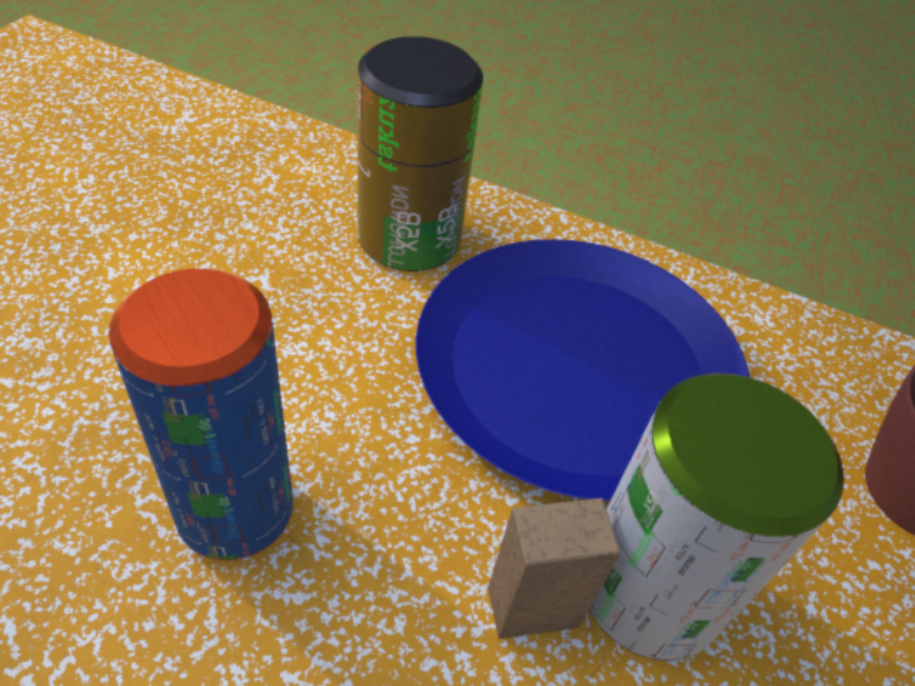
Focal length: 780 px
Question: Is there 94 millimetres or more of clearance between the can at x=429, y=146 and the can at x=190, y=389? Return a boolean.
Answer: True

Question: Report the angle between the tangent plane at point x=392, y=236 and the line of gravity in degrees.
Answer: 0

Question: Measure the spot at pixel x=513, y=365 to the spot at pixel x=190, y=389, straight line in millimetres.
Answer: 217

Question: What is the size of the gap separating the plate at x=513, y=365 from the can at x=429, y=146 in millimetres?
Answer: 15

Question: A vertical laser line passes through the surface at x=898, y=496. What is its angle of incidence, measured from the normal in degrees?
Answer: 77

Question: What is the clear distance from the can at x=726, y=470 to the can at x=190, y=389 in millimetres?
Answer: 135

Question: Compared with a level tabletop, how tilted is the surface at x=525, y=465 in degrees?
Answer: 28

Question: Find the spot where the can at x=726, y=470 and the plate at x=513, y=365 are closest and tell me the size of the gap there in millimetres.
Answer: 5

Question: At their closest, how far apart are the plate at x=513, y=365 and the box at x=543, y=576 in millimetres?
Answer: 34

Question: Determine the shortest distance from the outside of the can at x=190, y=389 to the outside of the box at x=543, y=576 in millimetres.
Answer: 95

